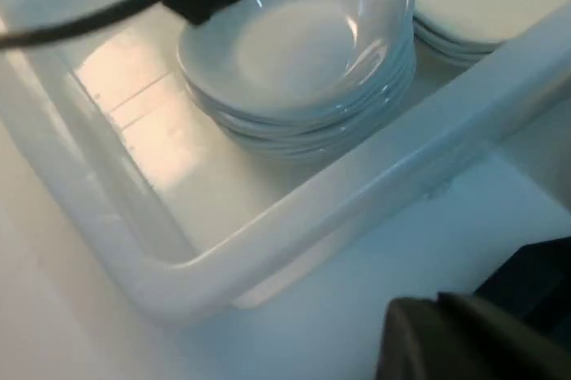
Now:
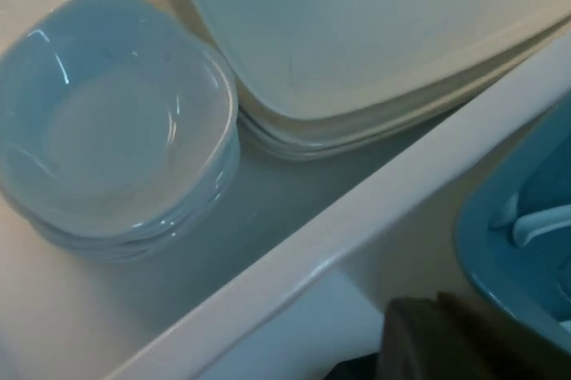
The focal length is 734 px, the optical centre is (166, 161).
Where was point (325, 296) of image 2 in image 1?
[504, 197]
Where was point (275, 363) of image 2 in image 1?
[453, 258]
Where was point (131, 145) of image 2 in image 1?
[310, 52]
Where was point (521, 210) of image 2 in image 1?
out of view
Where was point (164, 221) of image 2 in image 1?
[341, 105]
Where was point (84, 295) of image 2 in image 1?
[265, 201]
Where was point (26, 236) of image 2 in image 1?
[212, 154]
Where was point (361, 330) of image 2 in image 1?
[543, 227]
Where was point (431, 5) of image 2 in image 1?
out of view
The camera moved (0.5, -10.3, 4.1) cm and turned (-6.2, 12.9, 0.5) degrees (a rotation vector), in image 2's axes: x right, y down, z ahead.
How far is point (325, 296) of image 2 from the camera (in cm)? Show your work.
Match in image 1: (504, 197)
Lens distortion: small
Without the rotation = (504, 197) rotated by (6.2, -12.9, -0.5) degrees = (320, 115)
Disparity in y = 115 - 296 = -181 px
Pixels from centre = 115 - 161 = -46 px
Depth = (focal length * move down - pixels from centre * move ahead) / disparity = (734 * (-10.3) - (-46) * 4.1) / (-181) = (-7560.2 - (-188.6)) / (-181) = -7371.6 / (-181) = 40.7 cm
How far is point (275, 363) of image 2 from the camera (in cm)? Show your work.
Match in image 1: (453, 258)
Lens distortion: small
Without the rotation = (453, 258) rotated by (6.2, -12.9, -0.5) degrees = (274, 173)
Disparity in y = 173 - 363 = -190 px
Pixels from centre = 173 - 161 = 12 px
Depth = (focal length * move down - pixels from centre * move ahead) / disparity = (734 * (-10.3) - 12 * 4.1) / (-190) = (-7560.2 - 49.2) / (-190) = -7609.4 / (-190) = 40.0 cm
